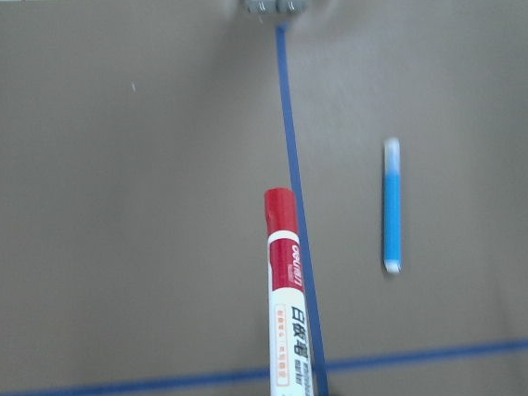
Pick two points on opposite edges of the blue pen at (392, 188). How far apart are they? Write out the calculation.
True span ~ 14.3 cm
Opposite edges: (392, 138), (392, 272)
Apparent span = 272 - 138 = 134 px
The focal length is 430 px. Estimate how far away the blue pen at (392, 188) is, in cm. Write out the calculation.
Depth = focal length * true span / apparent span = 430 * 14.3 / 134 = 45.9 cm
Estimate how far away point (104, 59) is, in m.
0.448
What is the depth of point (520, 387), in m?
0.429
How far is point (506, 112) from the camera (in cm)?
47.9
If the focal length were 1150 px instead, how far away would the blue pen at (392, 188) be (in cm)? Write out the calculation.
Depth = focal length * true span / apparent span = 1150 * 14.3 / 134 = 122.7 cm
